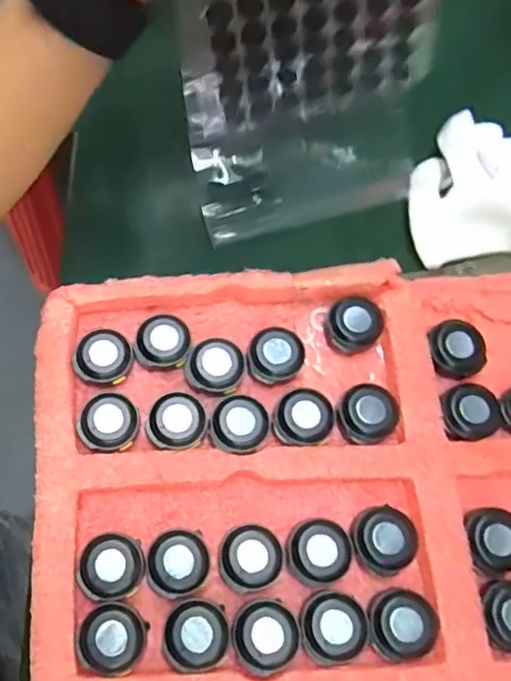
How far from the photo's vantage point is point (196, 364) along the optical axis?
11.89 inches

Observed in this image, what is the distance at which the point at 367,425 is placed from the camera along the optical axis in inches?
11.80

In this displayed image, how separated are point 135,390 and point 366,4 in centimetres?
23.1

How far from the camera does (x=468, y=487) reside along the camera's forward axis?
0.994 ft

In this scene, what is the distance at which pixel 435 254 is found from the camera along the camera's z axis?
1.183ft

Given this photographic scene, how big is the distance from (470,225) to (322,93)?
114 mm

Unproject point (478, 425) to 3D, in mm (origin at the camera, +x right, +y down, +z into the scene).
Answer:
(108, 43, 309)

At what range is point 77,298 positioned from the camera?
0.31 m

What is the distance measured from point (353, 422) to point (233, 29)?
0.21m

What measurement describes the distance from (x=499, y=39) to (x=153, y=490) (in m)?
0.45

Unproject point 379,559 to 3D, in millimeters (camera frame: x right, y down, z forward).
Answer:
(55, 100, 275)

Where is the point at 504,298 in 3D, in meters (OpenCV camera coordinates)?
(0.133, -0.021, 0.348)

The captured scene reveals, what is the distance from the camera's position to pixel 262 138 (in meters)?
0.38

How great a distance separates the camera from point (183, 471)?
11.02 inches

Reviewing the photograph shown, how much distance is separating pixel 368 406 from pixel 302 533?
0.07 metres

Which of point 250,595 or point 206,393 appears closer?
point 250,595

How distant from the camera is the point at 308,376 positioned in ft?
1.05

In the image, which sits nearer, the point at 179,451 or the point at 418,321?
the point at 179,451

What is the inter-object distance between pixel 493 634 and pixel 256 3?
31.9 cm

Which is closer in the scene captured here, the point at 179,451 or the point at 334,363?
the point at 179,451

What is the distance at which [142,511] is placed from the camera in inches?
10.99
